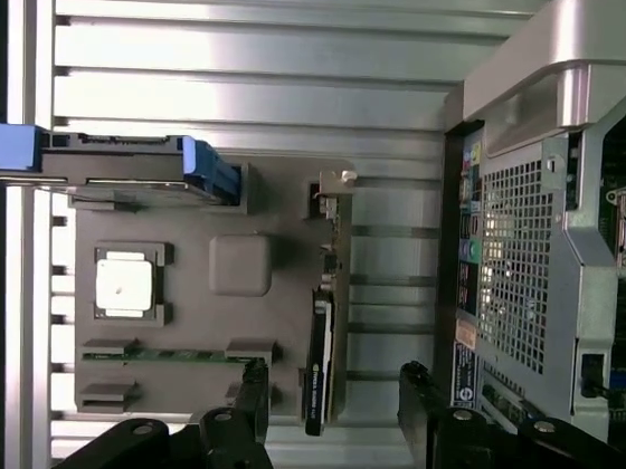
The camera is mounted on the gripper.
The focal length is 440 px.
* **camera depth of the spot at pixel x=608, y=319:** 19.1 centimeters
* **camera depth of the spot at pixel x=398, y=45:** 35.6 centimeters
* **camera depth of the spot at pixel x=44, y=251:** 35.5 centimeters
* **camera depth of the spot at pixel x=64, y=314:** 35.6 centimeters
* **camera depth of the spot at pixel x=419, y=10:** 35.5 centimeters
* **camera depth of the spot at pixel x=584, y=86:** 19.5 centimeters
